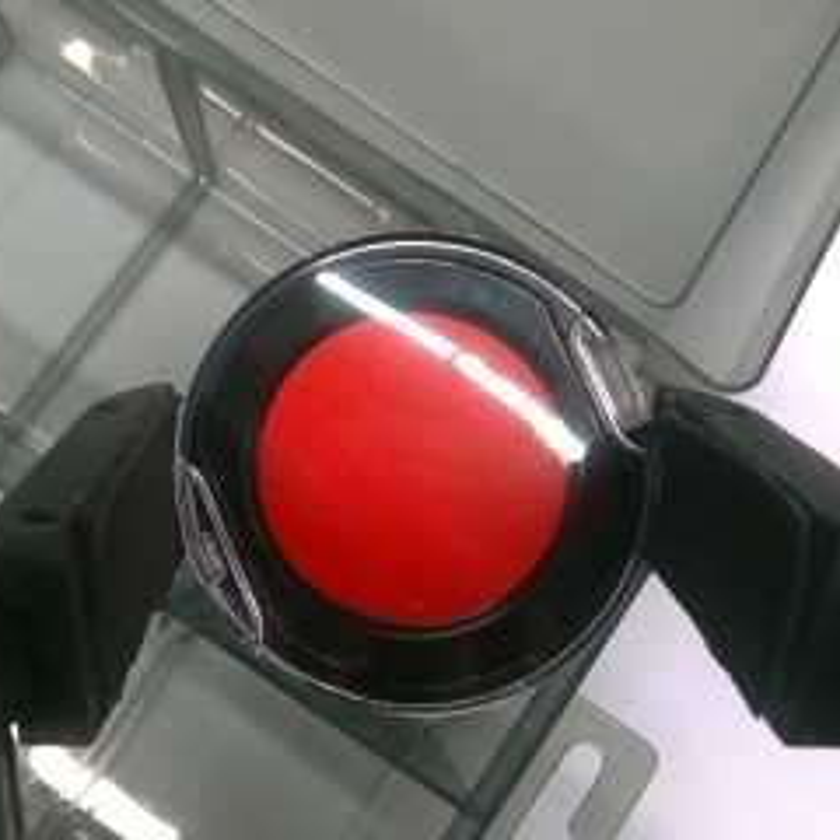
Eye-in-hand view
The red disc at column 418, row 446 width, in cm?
3.5 centimetres
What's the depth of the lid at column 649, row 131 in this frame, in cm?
15.5 centimetres
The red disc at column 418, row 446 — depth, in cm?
8.6 centimetres
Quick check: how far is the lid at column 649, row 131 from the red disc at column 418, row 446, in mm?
107 millimetres
